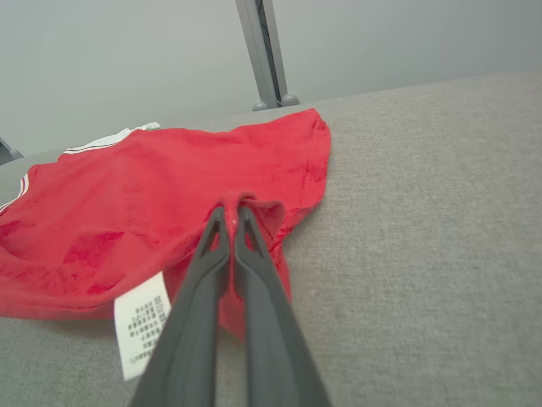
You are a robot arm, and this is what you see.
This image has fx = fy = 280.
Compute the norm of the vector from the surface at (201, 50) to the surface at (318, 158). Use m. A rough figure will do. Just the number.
0.49
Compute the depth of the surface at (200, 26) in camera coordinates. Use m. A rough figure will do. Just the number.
0.54
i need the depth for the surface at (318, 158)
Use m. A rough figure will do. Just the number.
0.24
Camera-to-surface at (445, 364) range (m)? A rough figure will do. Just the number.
0.14
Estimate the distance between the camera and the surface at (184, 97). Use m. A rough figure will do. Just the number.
0.66
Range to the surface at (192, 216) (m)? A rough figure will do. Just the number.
0.22
